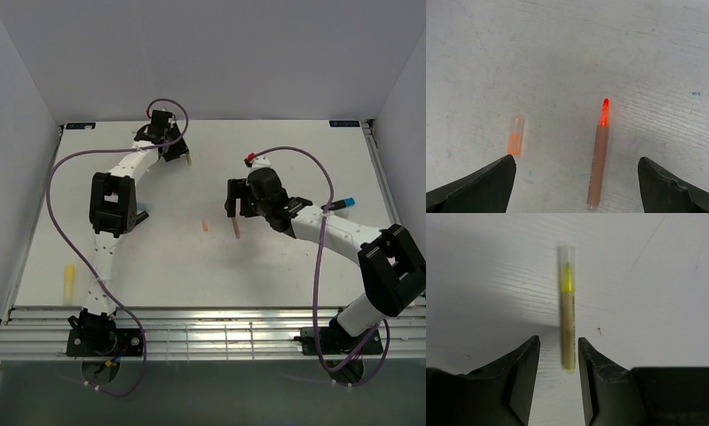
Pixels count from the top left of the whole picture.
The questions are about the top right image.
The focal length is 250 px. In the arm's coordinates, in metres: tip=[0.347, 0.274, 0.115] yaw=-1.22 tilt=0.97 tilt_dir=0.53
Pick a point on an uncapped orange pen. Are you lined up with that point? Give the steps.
Uncapped orange pen: pixel (597, 164)
Going straight down, the gripper lands at: (603, 158)
Error right in the picture ≈ -0.006 m
Error up in the picture ≈ -0.004 m
Picture right, in the arm's axes = (cos(yaw), sin(yaw)) = (cos(-1.22), sin(-1.22)) = (0.344, -0.939)
Picture up, in the arm's axes = (-sin(yaw), cos(yaw)) = (0.939, 0.344)
Move = error right · picture right + error up · picture up = -0.006 · (0.344, -0.939) + (-0.004) · (0.939, 0.344) = (-0.006, 0.004) m
Goal = tip + move = (0.347, 0.274) + (-0.006, 0.004) = (0.341, 0.278) m
Length of the move = √((-0.006)² + 0.004²) = 0.007 m
Lined up (within 0.02 m)? 0.007 < 0.02, so yes
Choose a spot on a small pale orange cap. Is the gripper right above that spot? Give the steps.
Small pale orange cap: pixel (515, 136)
Going straight down, the gripper lands at: (603, 158)
Error right in the picture ≈ -0.094 m
Error up in the picture ≈ 0.023 m
Picture right, in the arm's axes = (cos(yaw), sin(yaw)) = (cos(-1.22), sin(-1.22)) = (0.344, -0.939)
Picture up, in the arm's axes = (-sin(yaw), cos(yaw)) = (0.939, 0.344)
Move = error right · picture right + error up · picture up = -0.094 · (0.344, -0.939) + 0.023 · (0.939, 0.344) = (-0.011, 0.096) m
Goal = tip + move = (0.347, 0.274) + (-0.011, 0.096) = (0.336, 0.370) m
Length of the move = √((-0.011)² + 0.096²) = 0.097 m
Lined up (within 0.02 m)? 0.097 ≥ 0.02, so no
